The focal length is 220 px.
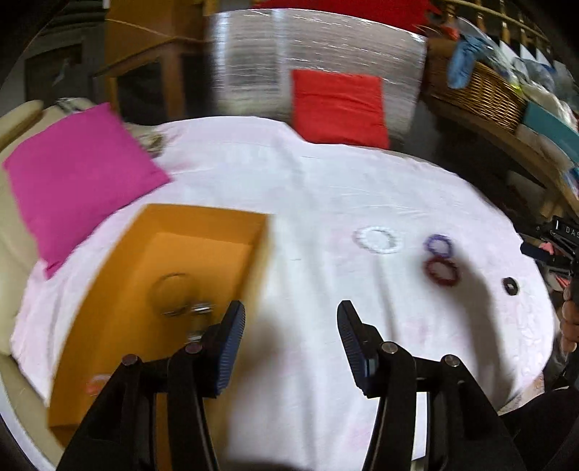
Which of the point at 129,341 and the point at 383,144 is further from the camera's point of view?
the point at 383,144

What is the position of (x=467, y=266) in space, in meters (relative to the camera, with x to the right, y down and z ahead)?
(0.311, 0.030, 0.296)

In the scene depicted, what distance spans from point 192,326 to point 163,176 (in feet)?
1.373

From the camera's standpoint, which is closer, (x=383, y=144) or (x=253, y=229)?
(x=253, y=229)

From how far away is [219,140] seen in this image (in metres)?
0.561

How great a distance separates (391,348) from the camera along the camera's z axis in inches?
2.87

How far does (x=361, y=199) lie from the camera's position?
40.9 centimetres

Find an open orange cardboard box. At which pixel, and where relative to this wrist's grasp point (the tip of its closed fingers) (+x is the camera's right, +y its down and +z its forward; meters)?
(109, 290), offset (-0.241, 0.021, 0.092)

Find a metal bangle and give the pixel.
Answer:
(174, 294)

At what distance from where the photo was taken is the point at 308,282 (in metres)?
0.277

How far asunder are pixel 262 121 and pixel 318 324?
0.629 m

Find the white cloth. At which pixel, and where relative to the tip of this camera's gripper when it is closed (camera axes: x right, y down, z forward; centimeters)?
(326, 188), offset (7.4, -15.4, 30.1)

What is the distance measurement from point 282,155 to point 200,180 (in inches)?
8.34

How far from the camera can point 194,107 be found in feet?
2.590

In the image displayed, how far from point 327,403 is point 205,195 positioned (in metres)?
0.406

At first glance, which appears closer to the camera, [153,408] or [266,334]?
[153,408]

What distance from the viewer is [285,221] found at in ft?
1.171

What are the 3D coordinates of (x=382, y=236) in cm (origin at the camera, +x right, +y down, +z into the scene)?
(14.9, -2.0, 33.5)

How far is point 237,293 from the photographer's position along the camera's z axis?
0.830 ft

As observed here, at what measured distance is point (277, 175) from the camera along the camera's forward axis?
18.55 inches
